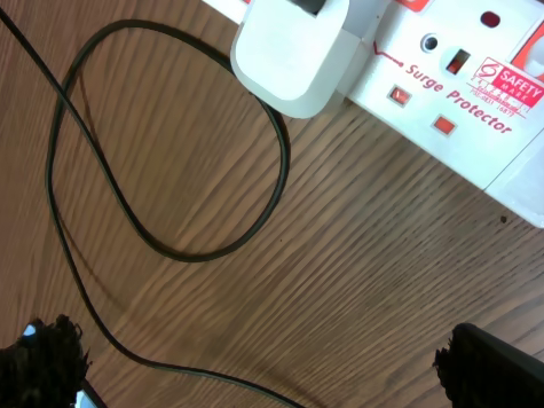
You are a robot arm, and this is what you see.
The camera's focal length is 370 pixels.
1. The white power strip at column 491, row 78 relative to the end effector axis, up/down, as seen from the wrist camera (cm)? Answer in a sentence.
Shift 5.7 cm up to line up.
2. how much further forward from fingertips to the white power strip at column 491, row 78
Answer in cm. Tell me briefly.
About 7.5 cm, forward only.
3. Compute the lateral displacement of the white power strip at column 491, row 78 from the center of the fingertips. Answer in cm. Tell me briefly.
About 8.3 cm to the right.
